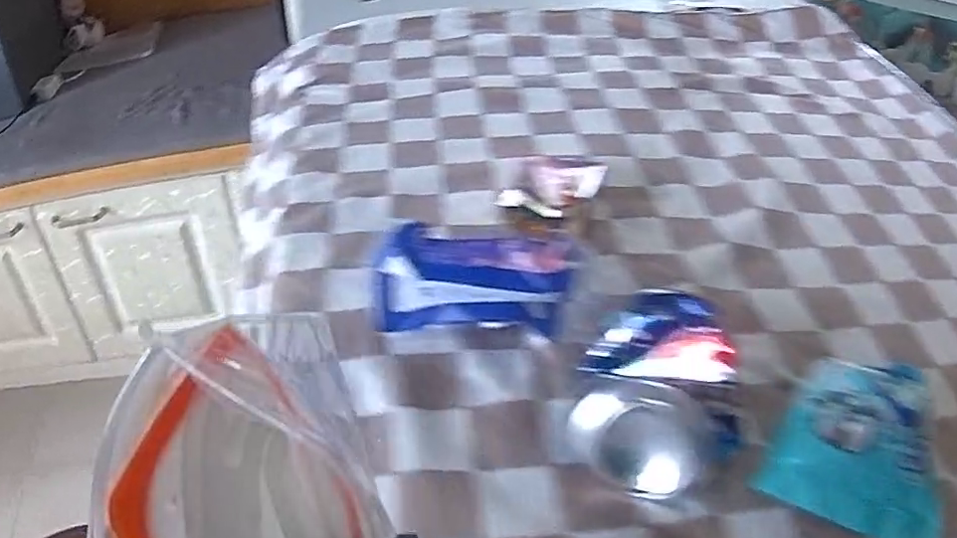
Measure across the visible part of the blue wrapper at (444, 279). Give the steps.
Real size ~ 10.8 cm
Opposite edges: (375, 277), (572, 283)
Size in pixels = sqrt((572 - 375)**2 + (283 - 277)**2) = 197 px
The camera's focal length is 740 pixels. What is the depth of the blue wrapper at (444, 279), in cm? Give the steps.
Depth = focal length * real size / size in pixels = 740 * 10.8 / 197 = 40.6 cm
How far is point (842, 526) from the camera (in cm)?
30.1
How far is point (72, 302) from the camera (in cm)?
129.6
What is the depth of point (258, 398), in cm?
12.7
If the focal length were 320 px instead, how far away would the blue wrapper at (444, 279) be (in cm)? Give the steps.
Depth = focal length * real size / size in pixels = 320 * 10.8 / 197 = 17.5 cm
